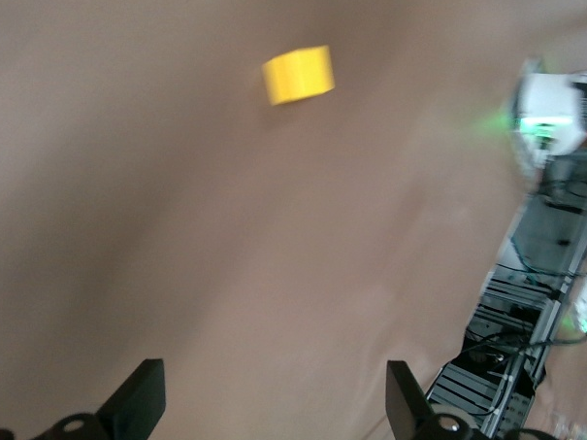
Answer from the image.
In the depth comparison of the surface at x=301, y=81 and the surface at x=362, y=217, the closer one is the surface at x=301, y=81.
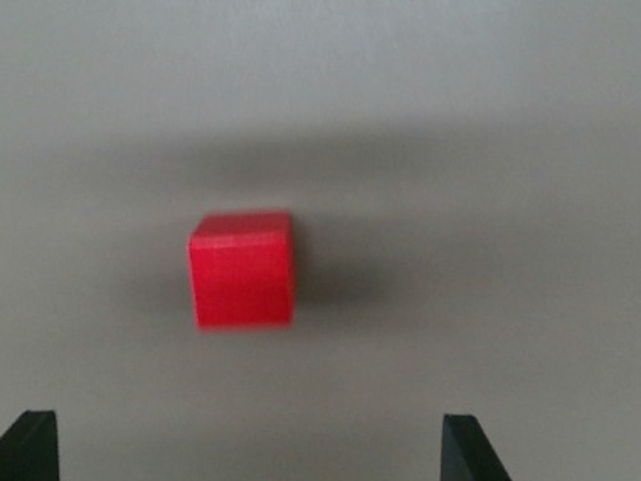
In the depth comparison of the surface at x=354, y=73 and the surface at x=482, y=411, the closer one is the surface at x=354, y=73.
